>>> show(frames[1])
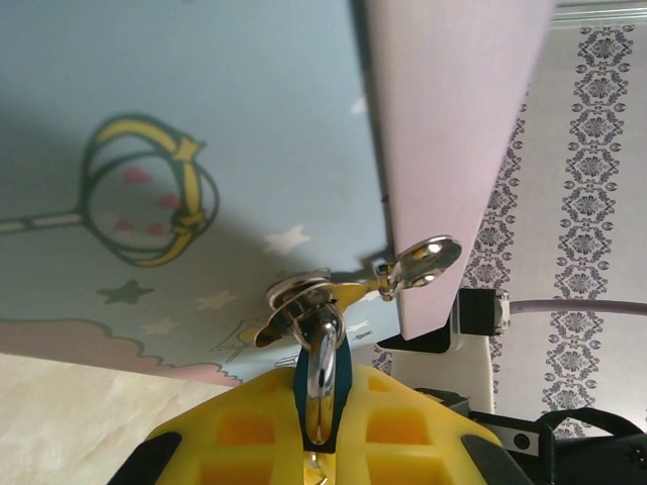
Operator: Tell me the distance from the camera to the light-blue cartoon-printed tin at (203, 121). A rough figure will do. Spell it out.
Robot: Four centimetres.
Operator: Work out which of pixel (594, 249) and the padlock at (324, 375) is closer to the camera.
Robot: The padlock at (324, 375).
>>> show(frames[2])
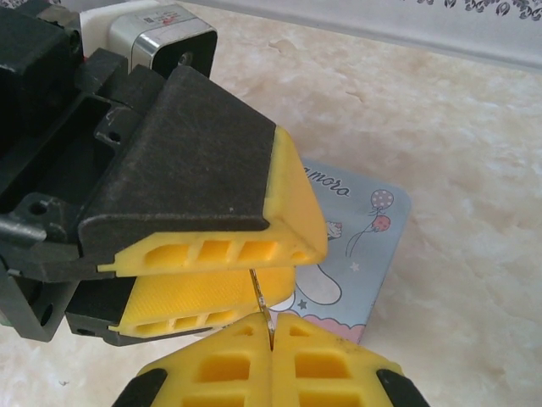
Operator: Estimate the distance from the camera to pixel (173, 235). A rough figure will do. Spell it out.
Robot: Seven centimetres.
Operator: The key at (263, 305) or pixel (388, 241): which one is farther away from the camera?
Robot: Pixel (388, 241).
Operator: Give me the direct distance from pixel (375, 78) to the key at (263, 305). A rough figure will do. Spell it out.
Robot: Thirty-nine centimetres.
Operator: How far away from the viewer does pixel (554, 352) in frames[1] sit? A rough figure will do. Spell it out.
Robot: Sixty-one centimetres.
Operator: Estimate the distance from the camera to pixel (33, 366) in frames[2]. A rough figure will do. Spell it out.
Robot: Twenty-eight centimetres.
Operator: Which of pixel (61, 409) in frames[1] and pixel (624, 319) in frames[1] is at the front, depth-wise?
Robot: Pixel (61, 409) in frames[1].
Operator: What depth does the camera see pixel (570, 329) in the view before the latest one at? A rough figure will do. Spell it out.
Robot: Sixty centimetres.
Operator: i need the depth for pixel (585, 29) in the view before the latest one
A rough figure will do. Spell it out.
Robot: Sixty-one centimetres.
